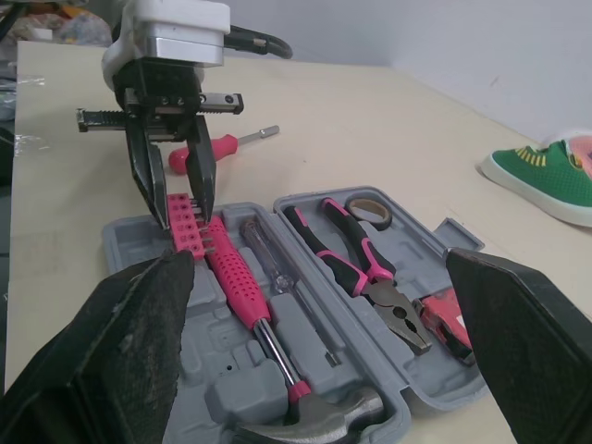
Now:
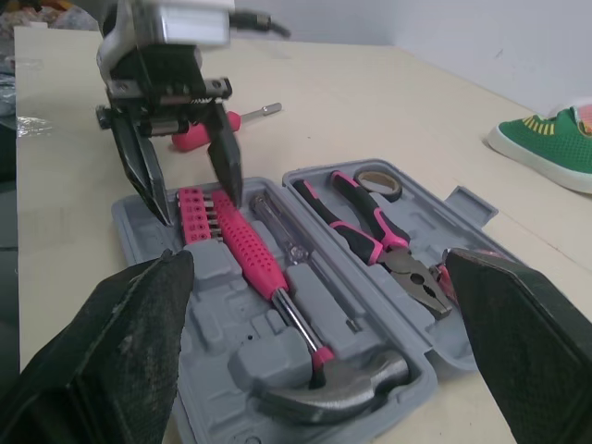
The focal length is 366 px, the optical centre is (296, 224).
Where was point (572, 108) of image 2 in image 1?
[563, 141]
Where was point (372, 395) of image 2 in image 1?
[345, 433]
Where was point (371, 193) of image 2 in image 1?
[360, 222]
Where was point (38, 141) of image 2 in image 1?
[37, 159]
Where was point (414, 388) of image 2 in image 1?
[388, 427]
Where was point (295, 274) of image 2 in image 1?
[278, 304]
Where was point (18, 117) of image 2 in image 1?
[17, 135]
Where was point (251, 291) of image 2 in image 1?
[234, 320]
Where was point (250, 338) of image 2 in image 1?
[229, 368]
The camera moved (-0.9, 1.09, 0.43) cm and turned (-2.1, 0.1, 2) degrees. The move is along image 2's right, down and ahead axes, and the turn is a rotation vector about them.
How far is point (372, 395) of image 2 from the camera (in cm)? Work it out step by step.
Same point in image 1: (345, 433)
Lens distortion: small
Without the rotation = (345, 433) rotated by (2.1, -0.1, -2) degrees = (350, 414)
Shift in x = 350 − 372 = -22 px
Pixels from centre = 350 − 296 = 54 px
Depth = (focal length × move right − pixels from centre × move ahead) ÷ shift = (366 × (-0.9) − 54 × 0.43) ÷ (-22) = (-329.4 − 23.22) ÷ (-22) = -352.62 ÷ (-22) = 16.0 cm
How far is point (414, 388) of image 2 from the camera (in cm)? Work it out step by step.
Same point in image 1: (388, 427)
Lens distortion: small
Without the rotation = (388, 427) rotated by (2.1, -0.1, -2) degrees = (392, 406)
Shift in x = 392 − 414 = -22 px
Pixels from centre = 392 − 296 = 96 px
Depth = (focal length × move right − pixels from centre × move ahead) ÷ shift = (366 × (-0.9) − 96 × 0.43) ÷ (-22) = (-329.4 − 41.28) ÷ (-22) = -370.68 ÷ (-22) = 16.8 cm
